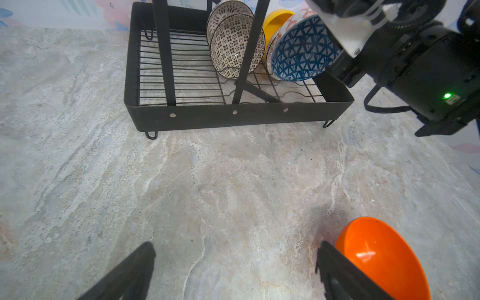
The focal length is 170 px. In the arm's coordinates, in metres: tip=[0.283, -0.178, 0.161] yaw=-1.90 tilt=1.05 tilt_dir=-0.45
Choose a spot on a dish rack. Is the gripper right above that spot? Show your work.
Dish rack: at (165, 46)
Where the gripper would land: (211, 261)
Error right in the image ≈ -0.072 m
Error up in the image ≈ 0.173 m
Image right, in the arm's axes = (cos(yaw), sin(yaw)) = (cos(-1.90), sin(-1.90)) = (-0.323, -0.946)
Image up, in the arm's axes = (-sin(yaw), cos(yaw)) = (0.946, -0.323)
Move = error right × image right + error up × image up = -0.072 × (-0.323, -0.946) + 0.173 × (0.946, -0.323) = (0.187, 0.012) m
New position = tip + move = (0.283, -0.178) + (0.187, 0.012) = (0.470, -0.166) m
Distance to move = √(0.187² + 0.012²) = 0.187 m
Lined up (within 0.02 m)? 0.187 ≥ 0.02, so no
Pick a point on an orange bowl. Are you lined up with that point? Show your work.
Orange bowl: at (370, 243)
Where the gripper would land: (211, 261)
Error right in the image ≈ 0.226 m
Error up in the image ≈ 0.019 m
Image right, in the arm's axes = (cos(yaw), sin(yaw)) = (cos(-1.90), sin(-1.90)) = (-0.323, -0.946)
Image up, in the arm's axes = (-sin(yaw), cos(yaw)) = (0.946, -0.323)
Move = error right × image right + error up × image up = 0.226 × (-0.323, -0.946) + 0.019 × (0.946, -0.323) = (-0.055, -0.220) m
New position = tip + move = (0.283, -0.178) + (-0.055, -0.220) = (0.228, -0.398) m
Distance to move = √((-0.055)² + (-0.220)²) = 0.227 m
Lined up (within 0.02 m)? 0.227 ≥ 0.02, so no
